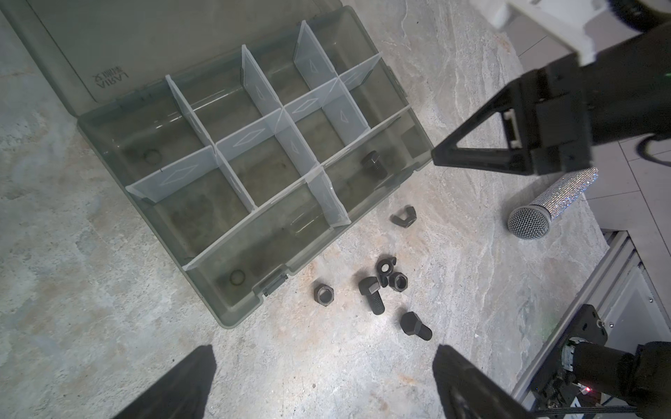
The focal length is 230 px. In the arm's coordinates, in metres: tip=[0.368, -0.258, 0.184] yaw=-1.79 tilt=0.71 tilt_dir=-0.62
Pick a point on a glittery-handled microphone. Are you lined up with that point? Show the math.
Glittery-handled microphone: at (545, 210)
Going straight down, the gripper lands at: (271, 300)
Gap right in the image ≈ 0.403 m
Gap up in the image ≈ 0.112 m
Image right, in the arm's axes = (cos(yaw), sin(yaw)) = (cos(-1.79), sin(-1.79)) = (-0.217, -0.976)
Image up, in the arm's axes = (-sin(yaw), cos(yaw)) = (0.976, -0.217)
Move = gap right * image right + gap up * image up = 0.403 * (-0.217, -0.976) + 0.112 * (0.976, -0.217) = (0.022, -0.418) m
Goal = tip + move = (0.368, -0.258) + (0.022, -0.418) = (0.390, -0.676) m
Length of the move = sqrt(0.022^2 + (-0.418)^2) = 0.419 m
Lined up (within 0.02 m)? 0.419 >= 0.02, so no
